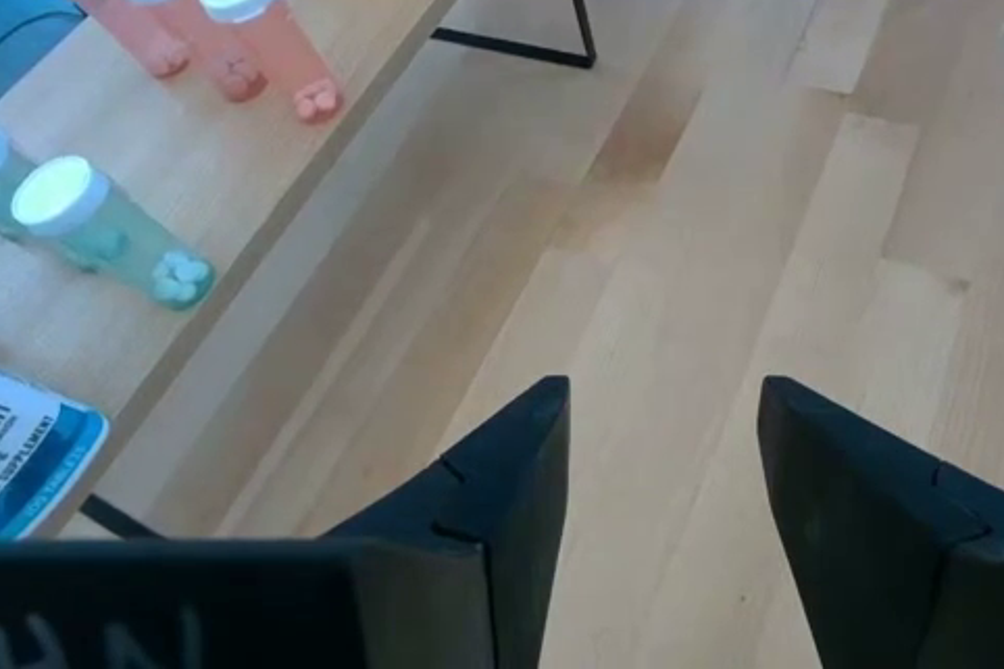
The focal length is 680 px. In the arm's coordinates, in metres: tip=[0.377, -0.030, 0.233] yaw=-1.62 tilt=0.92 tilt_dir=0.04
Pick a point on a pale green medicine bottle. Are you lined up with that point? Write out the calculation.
Pale green medicine bottle: at (76, 211)
Where the gripper would land if it went straight down: (686, 615)
Gap right in the picture ≈ -0.179 m
Gap up in the picture ≈ 0.091 m
Picture right, in the arm's axes = (cos(yaw), sin(yaw)) = (cos(-1.62), sin(-1.62)) = (-0.049, -0.999)
Picture up, in the arm's axes = (-sin(yaw), cos(yaw)) = (0.999, -0.049)
Move = gap right * picture right + gap up * picture up = -0.179 * (-0.049, -0.999) + 0.091 * (0.999, -0.049) = (0.100, 0.174) m
Goal = tip + move = (0.377, -0.030) + (0.100, 0.174) = (0.477, 0.144) m
Distance to move = sqrt(0.100^2 + 0.174^2) = 0.201 m
Lined up (within 0.02 m)? 0.201 >= 0.02, so no
